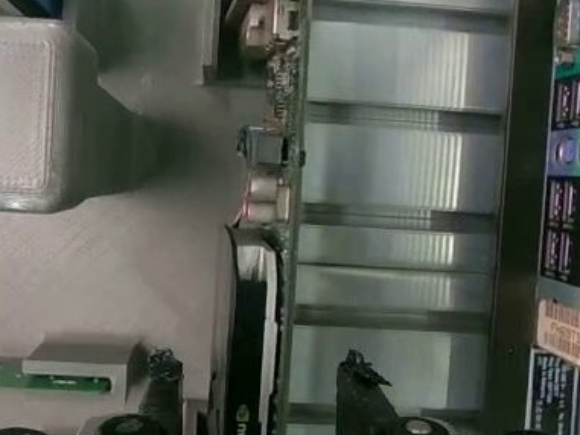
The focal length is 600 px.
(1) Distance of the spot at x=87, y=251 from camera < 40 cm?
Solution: yes
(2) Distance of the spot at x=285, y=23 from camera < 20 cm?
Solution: yes
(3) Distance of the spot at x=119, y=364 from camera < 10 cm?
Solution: no
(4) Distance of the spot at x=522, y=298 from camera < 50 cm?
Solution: yes
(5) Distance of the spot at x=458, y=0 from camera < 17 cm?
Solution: no
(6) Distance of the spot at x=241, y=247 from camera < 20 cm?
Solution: yes
